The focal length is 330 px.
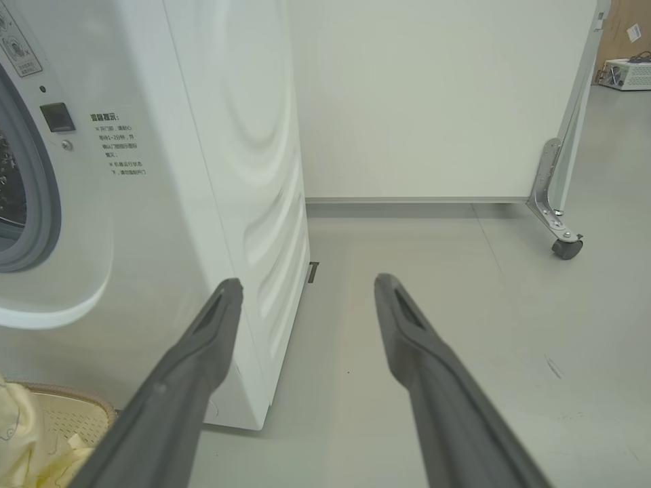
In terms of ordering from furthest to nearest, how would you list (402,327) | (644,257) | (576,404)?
(644,257) → (576,404) → (402,327)

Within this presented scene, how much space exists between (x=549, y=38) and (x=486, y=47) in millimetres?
130

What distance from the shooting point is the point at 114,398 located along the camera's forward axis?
483 millimetres

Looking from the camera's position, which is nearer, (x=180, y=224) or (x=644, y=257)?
(x=180, y=224)

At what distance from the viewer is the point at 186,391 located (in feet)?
0.23

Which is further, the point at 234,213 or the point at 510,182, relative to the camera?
the point at 510,182

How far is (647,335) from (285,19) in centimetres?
84.2

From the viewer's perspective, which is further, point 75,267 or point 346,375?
point 346,375

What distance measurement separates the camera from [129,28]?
19.7 cm

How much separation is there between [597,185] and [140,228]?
4.221 feet

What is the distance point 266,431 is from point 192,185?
41.1cm

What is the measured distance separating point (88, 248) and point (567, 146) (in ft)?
3.38

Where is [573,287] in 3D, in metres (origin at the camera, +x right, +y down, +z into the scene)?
(0.531, 0.094, 0.728)

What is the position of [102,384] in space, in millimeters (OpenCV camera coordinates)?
(-320, 204, 465)

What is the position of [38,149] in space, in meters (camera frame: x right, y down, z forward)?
(-0.247, -0.082, 0.273)

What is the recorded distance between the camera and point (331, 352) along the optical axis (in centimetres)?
62.1

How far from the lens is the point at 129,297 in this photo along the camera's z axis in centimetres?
33.8

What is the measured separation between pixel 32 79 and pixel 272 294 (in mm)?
370

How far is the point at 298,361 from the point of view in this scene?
0.61 meters

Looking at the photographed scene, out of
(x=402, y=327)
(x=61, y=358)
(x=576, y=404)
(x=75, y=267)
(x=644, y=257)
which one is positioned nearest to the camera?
(x=402, y=327)

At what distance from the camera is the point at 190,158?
270mm

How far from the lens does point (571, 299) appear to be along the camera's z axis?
0.70 m

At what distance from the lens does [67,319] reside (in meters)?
0.38
